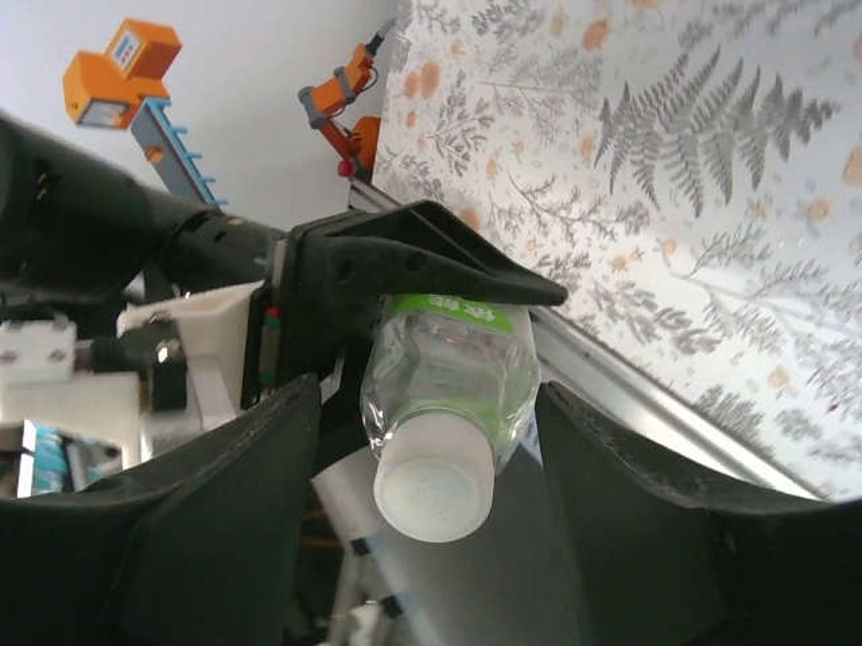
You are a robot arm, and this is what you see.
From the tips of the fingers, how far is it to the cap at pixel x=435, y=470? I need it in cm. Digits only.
2.3
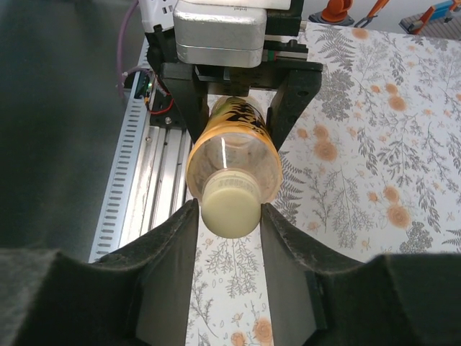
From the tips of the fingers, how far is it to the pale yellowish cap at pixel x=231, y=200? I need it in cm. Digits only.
1.4
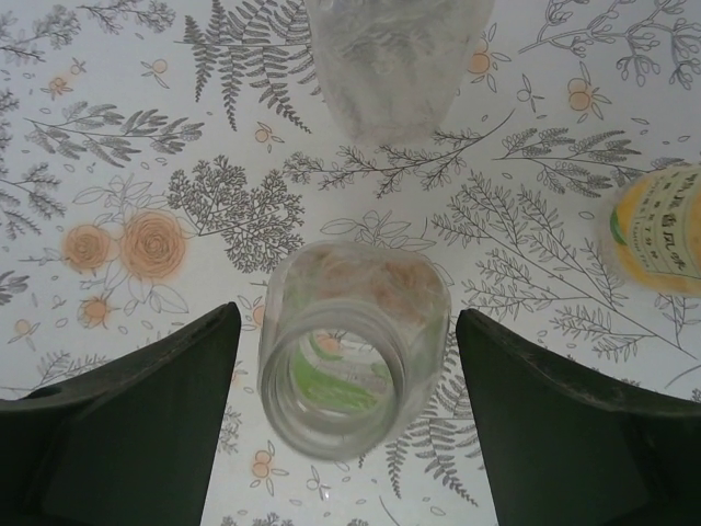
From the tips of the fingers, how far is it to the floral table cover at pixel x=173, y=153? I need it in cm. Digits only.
16.5
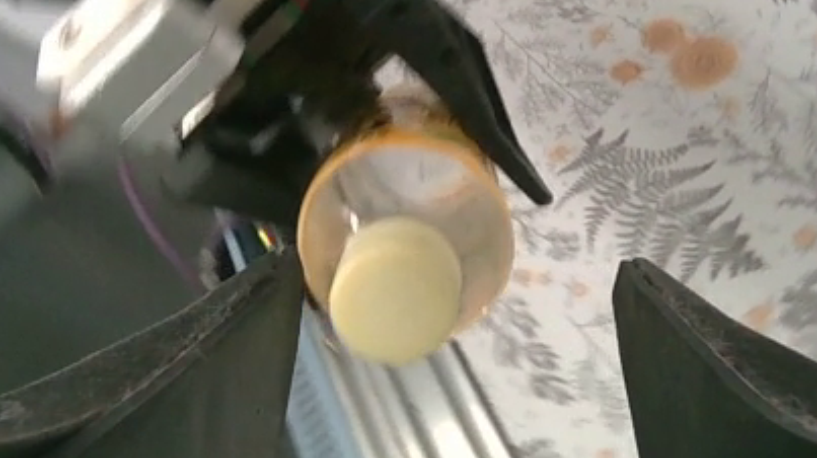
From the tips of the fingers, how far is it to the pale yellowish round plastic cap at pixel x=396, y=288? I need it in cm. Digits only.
3.4
